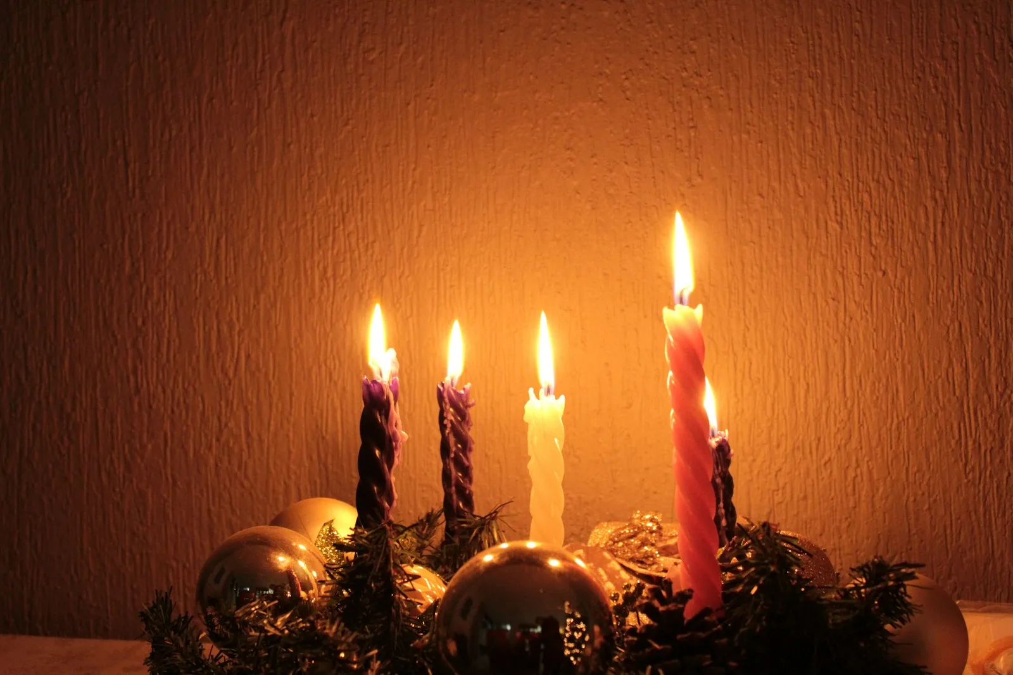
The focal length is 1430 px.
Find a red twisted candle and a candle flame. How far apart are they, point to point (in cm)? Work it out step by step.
Red twisted candle: at (690, 441), depth: about 61.0 cm
Candle flame: at (682, 263), depth: about 62.4 cm
Gap across the image: about 7.7 cm
Depth gap = 62.4 - 61.0 = 1.4 cm
Total distance = sqrt(gap across the image^2 + depth gap^2) = sqrt(7.7^2 + 1.4^2) = 7.8 cm
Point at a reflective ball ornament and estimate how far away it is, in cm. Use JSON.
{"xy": [261, 570], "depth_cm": 68.4}
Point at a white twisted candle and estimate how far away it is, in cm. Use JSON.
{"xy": [546, 465], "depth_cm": 71.6}
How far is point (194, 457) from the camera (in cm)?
90.1
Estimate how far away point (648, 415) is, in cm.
86.5
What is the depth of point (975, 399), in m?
0.830
